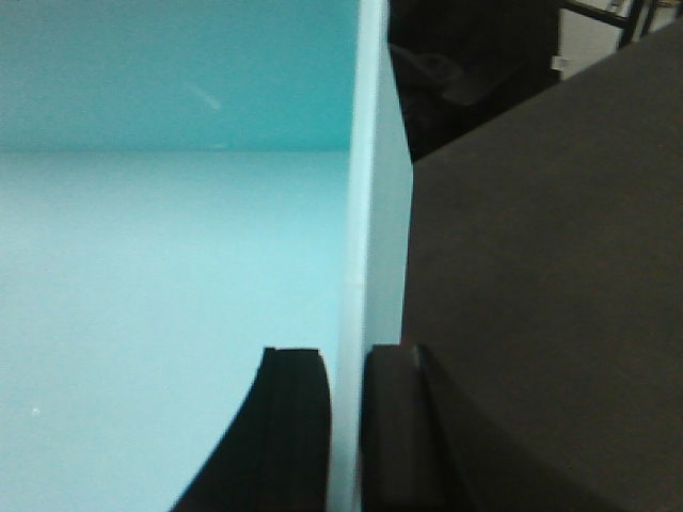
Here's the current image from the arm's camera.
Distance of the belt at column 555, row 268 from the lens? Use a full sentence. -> In this image, the depth of the belt at column 555, row 268 is roughly 0.555 m.
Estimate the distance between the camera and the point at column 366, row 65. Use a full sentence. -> Measured from the camera, the point at column 366, row 65 is 0.125 m away.
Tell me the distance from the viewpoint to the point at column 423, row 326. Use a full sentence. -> In camera coordinates, the point at column 423, row 326 has a depth of 0.534 m.
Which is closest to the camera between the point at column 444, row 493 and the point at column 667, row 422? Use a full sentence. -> Between the point at column 444, row 493 and the point at column 667, row 422, the lens is nearest to the point at column 444, row 493.
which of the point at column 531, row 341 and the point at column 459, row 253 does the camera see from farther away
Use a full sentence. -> Of the point at column 531, row 341 and the point at column 459, row 253, the one sitting further away is the point at column 459, row 253.
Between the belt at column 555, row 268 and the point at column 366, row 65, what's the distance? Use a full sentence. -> Measured point to point, the belt at column 555, row 268 and the point at column 366, row 65 are 0.487 m apart.
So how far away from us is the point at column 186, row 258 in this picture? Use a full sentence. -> The point at column 186, row 258 lies at roughly 0.226 m from the camera.
